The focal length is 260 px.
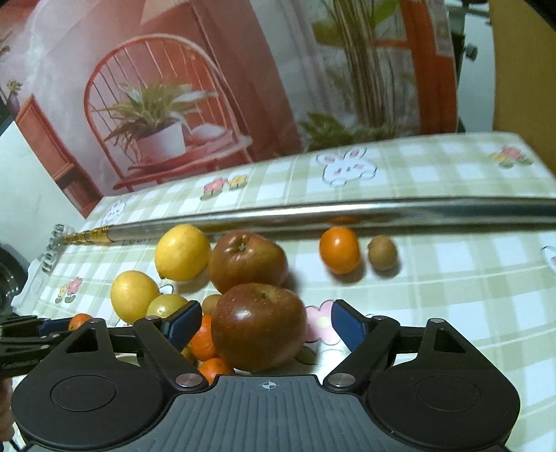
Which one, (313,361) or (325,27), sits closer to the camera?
(313,361)

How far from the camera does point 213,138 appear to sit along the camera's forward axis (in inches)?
22.99

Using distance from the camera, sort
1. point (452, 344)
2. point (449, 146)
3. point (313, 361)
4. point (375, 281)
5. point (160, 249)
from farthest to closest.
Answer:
point (449, 146) → point (160, 249) → point (375, 281) → point (313, 361) → point (452, 344)

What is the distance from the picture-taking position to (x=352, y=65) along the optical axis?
0.41 metres

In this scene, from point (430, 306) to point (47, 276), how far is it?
787mm

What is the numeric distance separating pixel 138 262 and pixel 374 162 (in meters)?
0.35

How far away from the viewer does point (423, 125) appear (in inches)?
18.15

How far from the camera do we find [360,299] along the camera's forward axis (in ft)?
0.65

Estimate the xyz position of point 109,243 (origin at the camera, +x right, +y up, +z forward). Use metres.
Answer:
(-0.280, -0.001, 0.401)

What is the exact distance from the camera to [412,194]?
0.25m

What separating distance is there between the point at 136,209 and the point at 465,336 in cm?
52.1

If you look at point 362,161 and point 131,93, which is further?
point 131,93

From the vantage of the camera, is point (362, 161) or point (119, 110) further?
point (119, 110)

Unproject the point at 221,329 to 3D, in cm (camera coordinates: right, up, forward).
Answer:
(-2.9, -5.4, 15.4)

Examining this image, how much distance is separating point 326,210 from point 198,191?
243 millimetres

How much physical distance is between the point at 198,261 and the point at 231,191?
14.7 centimetres

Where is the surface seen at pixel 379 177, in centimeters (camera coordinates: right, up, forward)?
(13.5, 7.9, 28.6)

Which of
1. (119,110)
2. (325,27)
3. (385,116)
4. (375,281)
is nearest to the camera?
(375,281)

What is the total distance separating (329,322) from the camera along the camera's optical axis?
19.5 cm

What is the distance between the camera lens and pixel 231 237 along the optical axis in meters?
0.21

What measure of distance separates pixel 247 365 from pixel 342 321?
0.250 ft

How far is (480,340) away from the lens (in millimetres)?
133

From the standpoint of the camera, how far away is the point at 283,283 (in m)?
0.23
